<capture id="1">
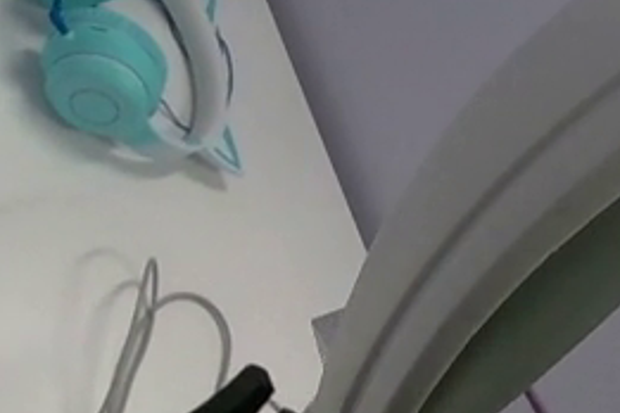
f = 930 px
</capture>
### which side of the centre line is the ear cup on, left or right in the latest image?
left

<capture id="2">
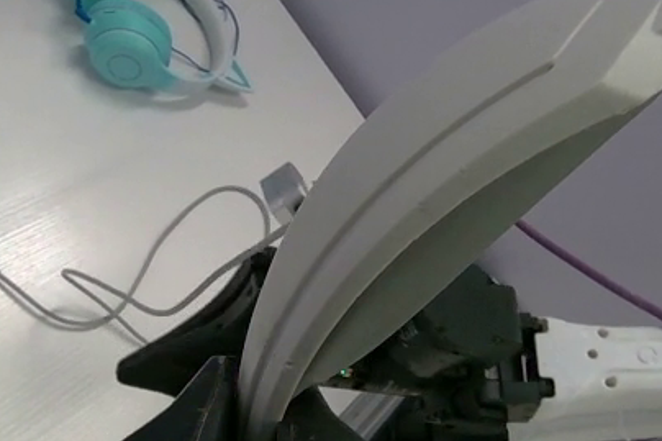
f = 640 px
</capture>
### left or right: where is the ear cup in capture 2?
left

